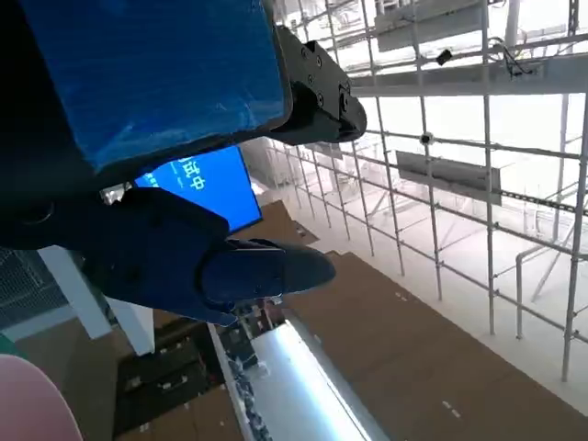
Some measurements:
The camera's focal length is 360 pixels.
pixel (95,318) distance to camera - 94.2cm
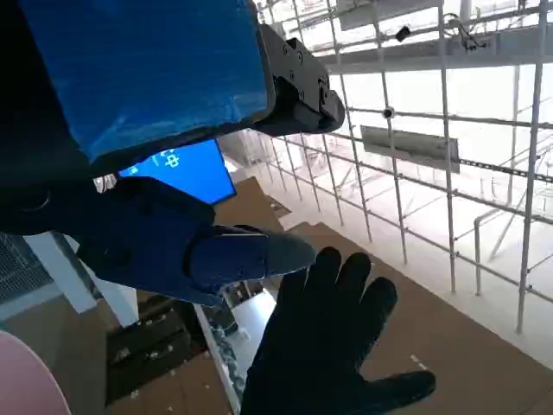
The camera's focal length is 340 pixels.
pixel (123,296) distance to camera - 98.2cm
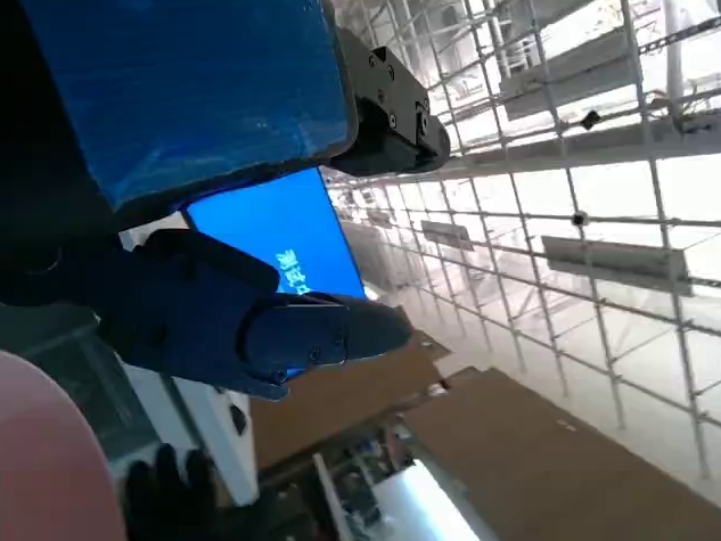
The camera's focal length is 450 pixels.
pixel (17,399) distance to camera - 28.4cm
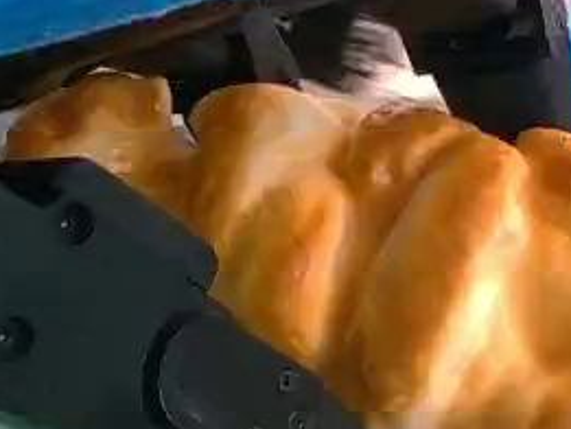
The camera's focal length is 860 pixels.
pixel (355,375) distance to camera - 12.3cm
